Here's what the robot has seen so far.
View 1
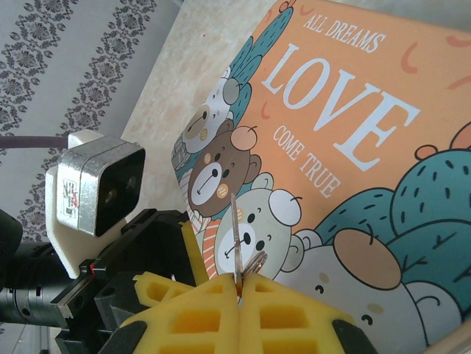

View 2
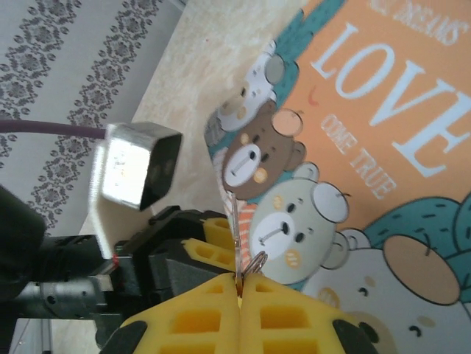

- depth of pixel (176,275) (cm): 14.4
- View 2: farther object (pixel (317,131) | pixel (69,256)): pixel (69,256)
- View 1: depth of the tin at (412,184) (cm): 8.0
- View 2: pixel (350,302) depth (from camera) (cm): 9.3
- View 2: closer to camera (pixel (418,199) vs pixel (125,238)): pixel (418,199)
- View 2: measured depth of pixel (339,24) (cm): 13.7
